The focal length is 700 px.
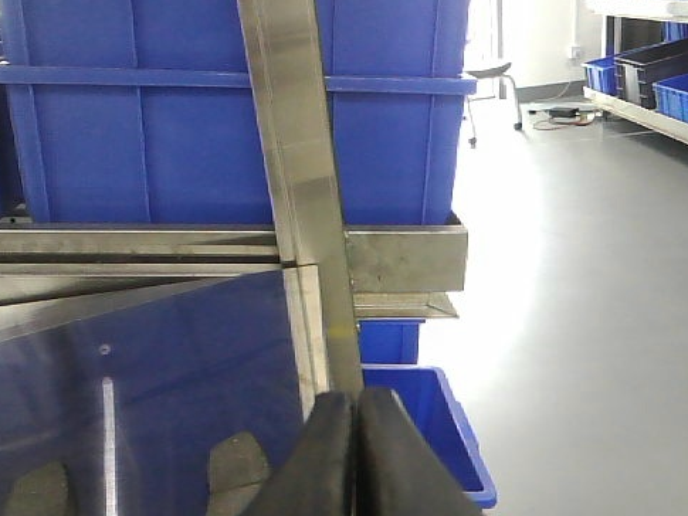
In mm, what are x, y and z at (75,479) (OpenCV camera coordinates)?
(-151, 126, 400)

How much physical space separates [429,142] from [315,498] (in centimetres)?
68.9

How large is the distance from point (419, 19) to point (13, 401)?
19.84 inches

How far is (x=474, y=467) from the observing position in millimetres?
1095

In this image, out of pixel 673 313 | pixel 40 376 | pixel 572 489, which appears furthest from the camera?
pixel 673 313

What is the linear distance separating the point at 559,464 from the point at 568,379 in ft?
1.372

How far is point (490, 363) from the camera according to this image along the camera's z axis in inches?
90.26

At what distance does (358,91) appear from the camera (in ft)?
2.325

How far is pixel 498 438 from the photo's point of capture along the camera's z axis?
6.324 ft

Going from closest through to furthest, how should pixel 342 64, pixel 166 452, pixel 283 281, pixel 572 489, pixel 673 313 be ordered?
pixel 166 452, pixel 283 281, pixel 342 64, pixel 572 489, pixel 673 313

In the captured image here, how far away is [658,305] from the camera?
255.3 cm

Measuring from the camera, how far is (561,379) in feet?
7.124

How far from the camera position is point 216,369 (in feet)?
1.653

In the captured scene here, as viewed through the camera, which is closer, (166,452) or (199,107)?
(166,452)

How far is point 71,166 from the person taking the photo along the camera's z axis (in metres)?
0.720

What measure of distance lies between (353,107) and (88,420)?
41.4 cm

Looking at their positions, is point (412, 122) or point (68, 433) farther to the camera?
point (412, 122)

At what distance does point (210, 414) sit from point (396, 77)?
0.417 metres

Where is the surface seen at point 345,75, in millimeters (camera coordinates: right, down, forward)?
(2, -184, 711)

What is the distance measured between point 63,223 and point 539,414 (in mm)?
1612

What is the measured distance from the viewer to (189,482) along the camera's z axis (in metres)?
0.389

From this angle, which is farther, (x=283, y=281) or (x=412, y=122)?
(x=412, y=122)

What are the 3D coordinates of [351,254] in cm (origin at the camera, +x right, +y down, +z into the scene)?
(0.8, -0.4, 73.3)
